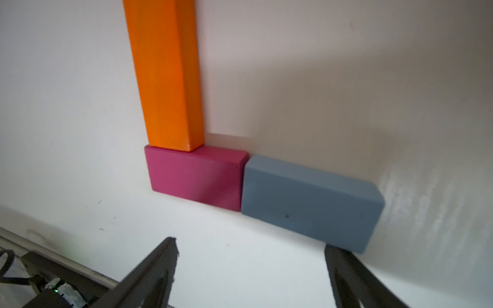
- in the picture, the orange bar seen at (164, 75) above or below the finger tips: Above
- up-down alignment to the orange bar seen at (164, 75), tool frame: Up: 8.2cm
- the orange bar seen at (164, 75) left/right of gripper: Left
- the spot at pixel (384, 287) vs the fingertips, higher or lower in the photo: Lower
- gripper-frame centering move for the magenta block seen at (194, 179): Left: 3.1cm, up: 3.1cm
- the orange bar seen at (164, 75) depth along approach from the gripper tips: 2.8cm
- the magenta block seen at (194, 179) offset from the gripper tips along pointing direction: 1.8cm
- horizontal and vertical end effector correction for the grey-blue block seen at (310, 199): Right: 2.8cm, up: 3.4cm
